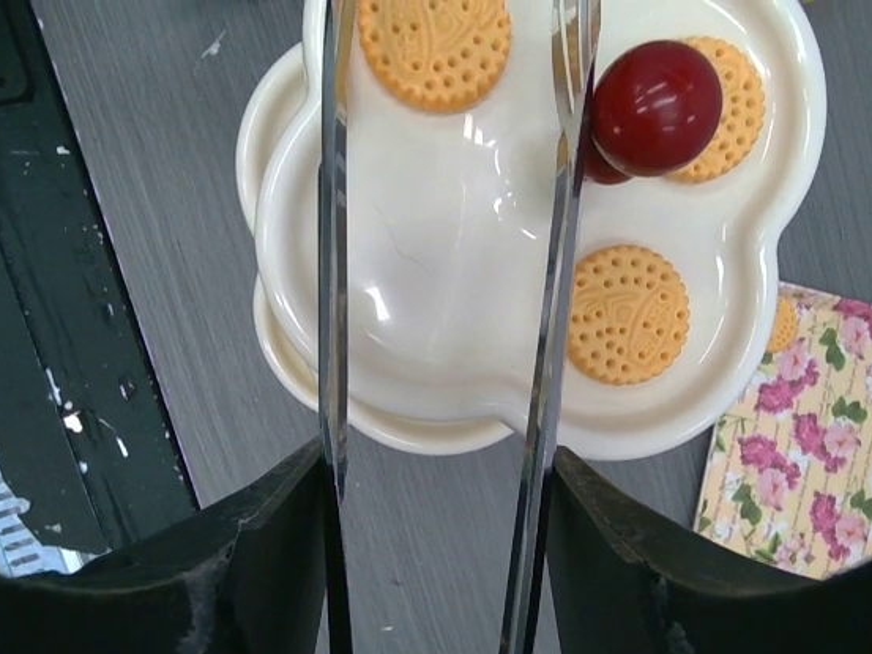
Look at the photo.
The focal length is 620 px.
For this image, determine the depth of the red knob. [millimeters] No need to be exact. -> 131 millimetres
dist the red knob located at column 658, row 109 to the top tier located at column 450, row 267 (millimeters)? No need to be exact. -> 90 millimetres
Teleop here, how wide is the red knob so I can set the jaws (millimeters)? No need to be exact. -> 27 millimetres
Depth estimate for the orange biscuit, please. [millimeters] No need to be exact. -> 191 millimetres
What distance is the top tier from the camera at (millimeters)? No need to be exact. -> 207 millimetres
